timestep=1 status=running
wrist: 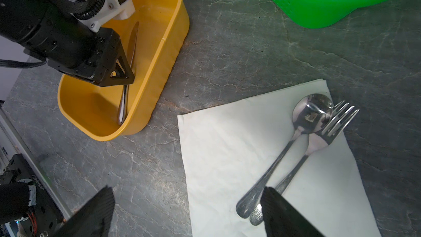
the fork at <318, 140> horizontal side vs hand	right
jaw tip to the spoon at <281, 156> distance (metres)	0.162
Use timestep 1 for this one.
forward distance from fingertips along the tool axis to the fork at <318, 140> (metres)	0.093
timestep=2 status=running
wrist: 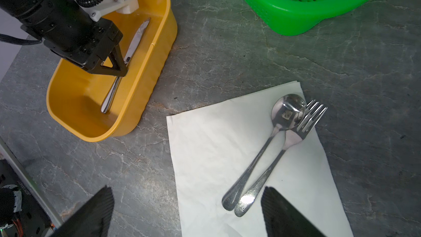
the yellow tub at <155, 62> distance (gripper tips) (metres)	0.206
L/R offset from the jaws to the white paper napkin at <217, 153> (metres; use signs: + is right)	0.047
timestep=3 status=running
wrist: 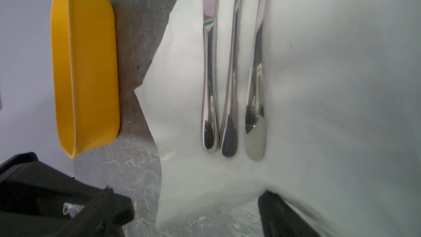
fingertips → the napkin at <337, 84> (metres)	0.095
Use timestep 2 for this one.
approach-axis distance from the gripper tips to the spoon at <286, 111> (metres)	0.129
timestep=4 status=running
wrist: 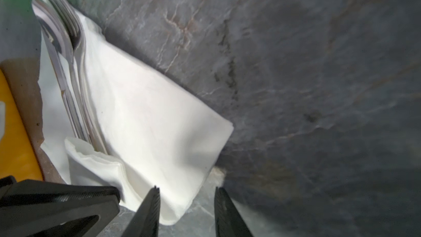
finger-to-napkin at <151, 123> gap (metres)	0.046
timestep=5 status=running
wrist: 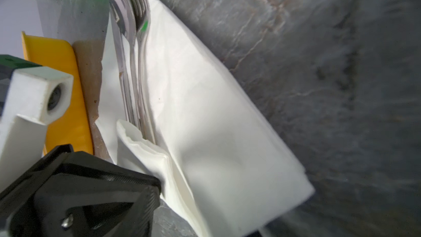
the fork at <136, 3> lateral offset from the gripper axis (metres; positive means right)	-0.036
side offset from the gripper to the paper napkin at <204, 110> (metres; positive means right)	0.012
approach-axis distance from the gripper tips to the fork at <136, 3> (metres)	0.086
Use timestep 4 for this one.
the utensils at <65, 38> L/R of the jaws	left
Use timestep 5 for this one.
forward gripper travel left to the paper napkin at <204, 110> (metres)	0.024
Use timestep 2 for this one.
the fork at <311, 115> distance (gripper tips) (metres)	0.206
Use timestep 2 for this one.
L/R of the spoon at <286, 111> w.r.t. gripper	right
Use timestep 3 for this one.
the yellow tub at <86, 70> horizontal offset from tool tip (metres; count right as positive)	-0.126
